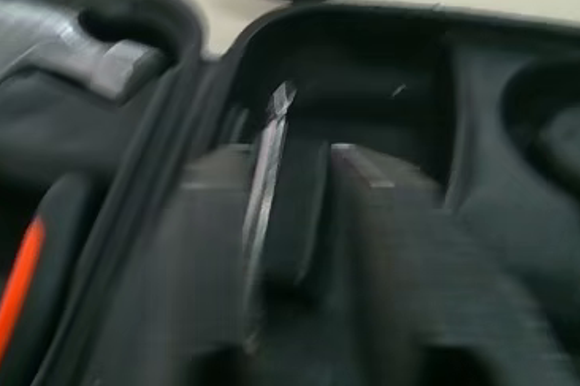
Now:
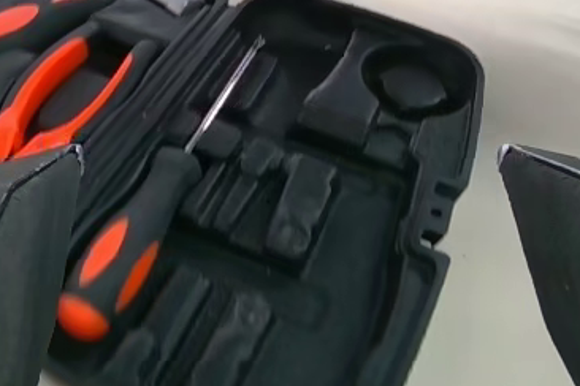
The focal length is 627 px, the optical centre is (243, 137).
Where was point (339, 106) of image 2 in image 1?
[507, 241]
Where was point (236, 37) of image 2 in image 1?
[242, 120]
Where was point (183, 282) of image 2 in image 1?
out of view
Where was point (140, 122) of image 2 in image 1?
out of view
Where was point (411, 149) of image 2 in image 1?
out of view
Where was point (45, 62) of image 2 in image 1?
out of view
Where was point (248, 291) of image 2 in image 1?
out of view
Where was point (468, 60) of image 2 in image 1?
out of view
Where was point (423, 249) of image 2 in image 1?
out of view
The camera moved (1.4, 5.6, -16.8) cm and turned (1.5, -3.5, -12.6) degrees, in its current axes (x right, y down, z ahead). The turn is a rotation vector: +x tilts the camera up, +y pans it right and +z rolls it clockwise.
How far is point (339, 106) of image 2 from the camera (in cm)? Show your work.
In image 1: (507, 241)
Lens distortion: small
Without the rotation = (507, 241) rotated by (-1.5, 3.5, 12.6) degrees = (523, 322)
Shift in y = 322 - 106 = 216 px
Pixels from centre = 322 - 137 = 185 px
Depth = (focal length * move down - pixels from centre * move ahead) / shift = (627 * 5.6 - 185 * (-16.8)) / 216 = (3511.2 - (-3108)) / 216 = 6619.2 / 216 = 30.6 cm
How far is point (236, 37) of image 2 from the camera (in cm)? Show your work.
In image 1: (242, 120)
Lens distortion: small
Without the rotation = (242, 120) rotated by (-1.5, 3.5, 12.6) degrees = (282, 141)
Shift in y = 141 - 37 = 104 px
Pixels from centre = 141 - 137 = 4 px
Depth = (focal length * move down - pixels from centre * move ahead) / shift = (627 * 5.6 - 4 * (-16.8)) / 104 = (3511.2 - (-67.2)) / 104 = 3578.4 / 104 = 34.4 cm
